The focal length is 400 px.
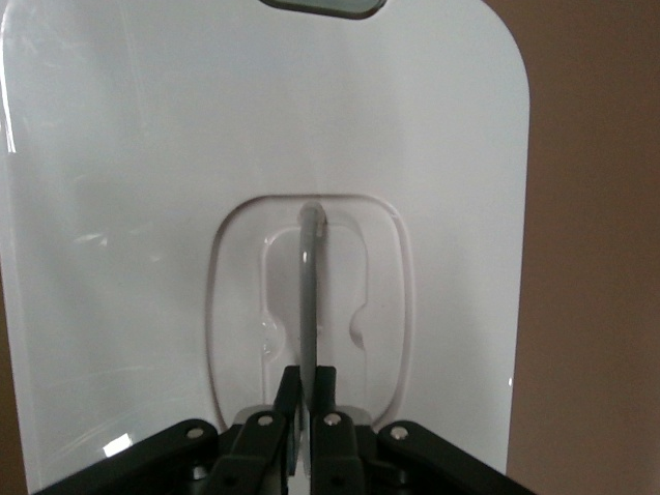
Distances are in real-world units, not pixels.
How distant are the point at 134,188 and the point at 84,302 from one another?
0.173 ft

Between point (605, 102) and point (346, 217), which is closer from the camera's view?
point (346, 217)

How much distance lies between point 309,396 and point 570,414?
17.20 inches

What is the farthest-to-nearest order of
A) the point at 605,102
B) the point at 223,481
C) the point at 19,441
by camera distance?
the point at 605,102 → the point at 19,441 → the point at 223,481

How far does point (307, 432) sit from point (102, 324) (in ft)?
0.327

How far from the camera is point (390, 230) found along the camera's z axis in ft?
0.643

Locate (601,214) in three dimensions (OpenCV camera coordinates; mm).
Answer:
(277, -33, 404)

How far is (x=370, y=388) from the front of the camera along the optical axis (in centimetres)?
20.3

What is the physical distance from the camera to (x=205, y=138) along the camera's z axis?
0.563 feet

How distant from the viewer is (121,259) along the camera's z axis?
0.561 ft

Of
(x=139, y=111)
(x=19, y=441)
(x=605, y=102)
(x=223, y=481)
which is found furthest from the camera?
(x=605, y=102)

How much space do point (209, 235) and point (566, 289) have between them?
0.393 metres

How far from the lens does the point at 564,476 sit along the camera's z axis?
0.466m

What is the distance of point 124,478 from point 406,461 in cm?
6.7

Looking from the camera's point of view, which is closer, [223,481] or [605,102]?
[223,481]

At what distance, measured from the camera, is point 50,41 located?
0.502 ft

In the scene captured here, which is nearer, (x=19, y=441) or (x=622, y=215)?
(x=19, y=441)

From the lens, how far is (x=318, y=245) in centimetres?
18.8

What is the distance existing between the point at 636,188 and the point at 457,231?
31.7 centimetres

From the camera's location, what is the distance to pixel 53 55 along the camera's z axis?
15.4 cm

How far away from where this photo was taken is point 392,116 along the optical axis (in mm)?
186

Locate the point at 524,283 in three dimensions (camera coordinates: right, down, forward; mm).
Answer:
(207, 38, 423)

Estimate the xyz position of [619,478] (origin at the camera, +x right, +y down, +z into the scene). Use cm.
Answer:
(33.8, 27.1, 46.0)
